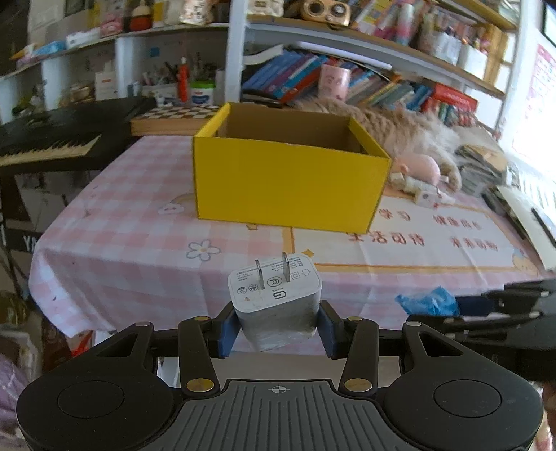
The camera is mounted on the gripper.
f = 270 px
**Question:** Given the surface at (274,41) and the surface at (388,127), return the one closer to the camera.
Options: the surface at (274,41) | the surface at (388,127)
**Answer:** the surface at (388,127)

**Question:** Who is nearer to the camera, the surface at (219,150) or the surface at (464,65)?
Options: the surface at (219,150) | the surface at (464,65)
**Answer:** the surface at (219,150)

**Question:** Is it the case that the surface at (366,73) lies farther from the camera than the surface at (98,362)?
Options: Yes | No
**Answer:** Yes

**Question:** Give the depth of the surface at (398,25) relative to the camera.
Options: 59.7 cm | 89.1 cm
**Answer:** 59.7 cm

